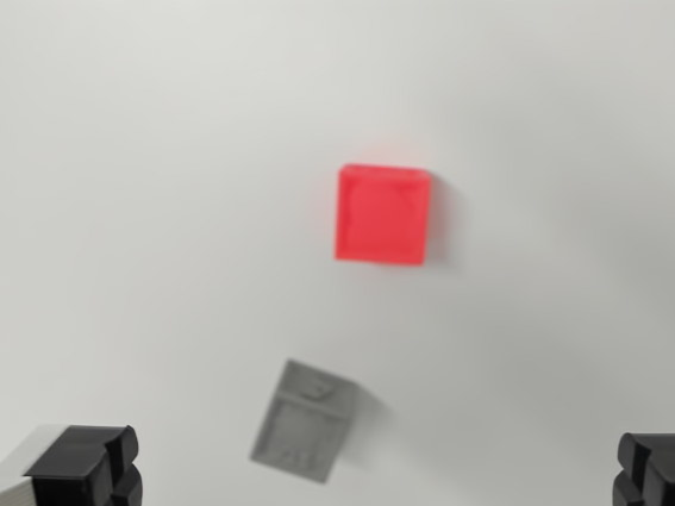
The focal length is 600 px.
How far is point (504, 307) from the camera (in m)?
0.427
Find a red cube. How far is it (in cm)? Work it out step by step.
Location: (382, 199)
Opposite edges: (338, 211), (426, 217)
Size in the image = √((426 - 338)² + (217 - 211)²) = 88 px
Physical size ≈ 5.2 cm
Distance = focal length · physical size / size in the image = 600 · 5.2 / 88 = 35.5 cm
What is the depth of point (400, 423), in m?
0.452
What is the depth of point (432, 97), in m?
0.389
